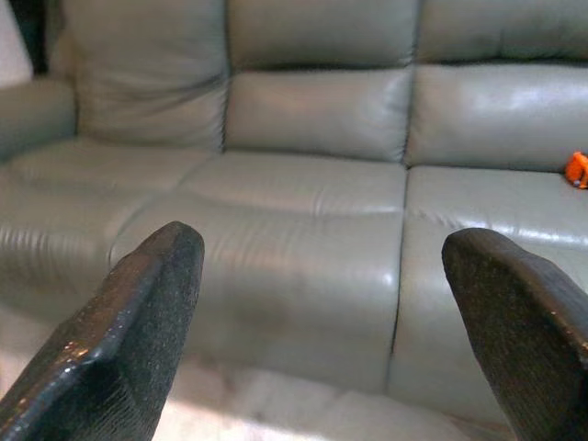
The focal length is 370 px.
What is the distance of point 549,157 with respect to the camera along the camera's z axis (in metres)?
0.855

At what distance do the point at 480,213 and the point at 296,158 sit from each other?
1.501 ft

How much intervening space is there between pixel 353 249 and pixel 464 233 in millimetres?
567

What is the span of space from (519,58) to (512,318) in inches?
40.00

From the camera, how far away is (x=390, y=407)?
0.843 m

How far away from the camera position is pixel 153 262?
0.242 feet

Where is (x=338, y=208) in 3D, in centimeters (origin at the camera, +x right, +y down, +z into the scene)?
(8.8, -1.9, 76.6)

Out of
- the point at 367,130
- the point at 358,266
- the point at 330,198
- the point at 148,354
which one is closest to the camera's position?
the point at 148,354

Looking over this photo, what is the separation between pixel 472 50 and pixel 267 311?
2.495 feet

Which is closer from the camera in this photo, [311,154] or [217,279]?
[217,279]

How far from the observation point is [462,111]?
87.6 centimetres

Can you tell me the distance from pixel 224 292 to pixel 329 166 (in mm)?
422

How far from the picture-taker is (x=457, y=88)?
884 millimetres

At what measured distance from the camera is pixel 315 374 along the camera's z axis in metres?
0.775

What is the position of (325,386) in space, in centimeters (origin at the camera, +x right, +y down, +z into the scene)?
(7.2, 40.3, 88.9)

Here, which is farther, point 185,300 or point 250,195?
point 250,195

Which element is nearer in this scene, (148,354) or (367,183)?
(148,354)

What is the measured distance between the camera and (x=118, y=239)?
0.719 meters

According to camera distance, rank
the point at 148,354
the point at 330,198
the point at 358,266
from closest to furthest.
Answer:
the point at 148,354, the point at 358,266, the point at 330,198

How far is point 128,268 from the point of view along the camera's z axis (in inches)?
2.86

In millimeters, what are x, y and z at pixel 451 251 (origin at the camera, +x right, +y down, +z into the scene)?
(40, 9, 97)

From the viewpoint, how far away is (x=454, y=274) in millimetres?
95

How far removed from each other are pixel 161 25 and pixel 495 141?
0.918 m
